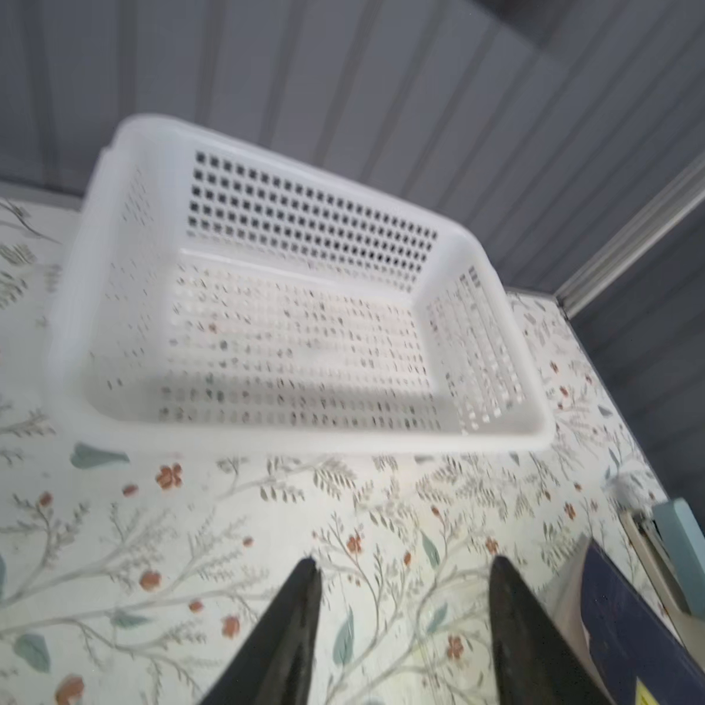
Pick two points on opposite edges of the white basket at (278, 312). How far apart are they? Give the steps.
True size ~ 34.4 cm
Edge pixels: (63, 277), (510, 310)
Size in pixels = sqrt((510 - 63)**2 + (310 - 277)**2) = 448 px
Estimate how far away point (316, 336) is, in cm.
39.7
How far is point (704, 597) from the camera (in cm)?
40.3
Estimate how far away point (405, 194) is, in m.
0.49
